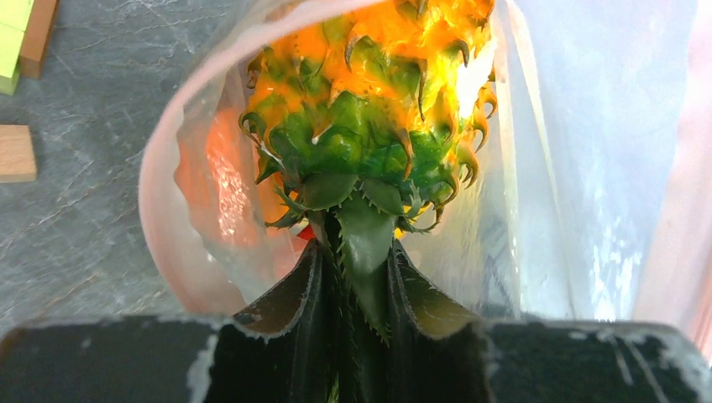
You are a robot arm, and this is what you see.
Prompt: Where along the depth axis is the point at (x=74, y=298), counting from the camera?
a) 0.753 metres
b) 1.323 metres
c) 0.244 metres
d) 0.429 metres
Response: c

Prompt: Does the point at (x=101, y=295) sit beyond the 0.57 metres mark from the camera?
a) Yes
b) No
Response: b

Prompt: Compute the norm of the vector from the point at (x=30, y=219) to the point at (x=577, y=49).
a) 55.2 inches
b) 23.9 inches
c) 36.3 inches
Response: b

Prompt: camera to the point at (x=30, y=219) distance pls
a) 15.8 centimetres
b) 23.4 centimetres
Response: b

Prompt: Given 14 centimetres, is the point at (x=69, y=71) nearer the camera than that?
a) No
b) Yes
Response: a

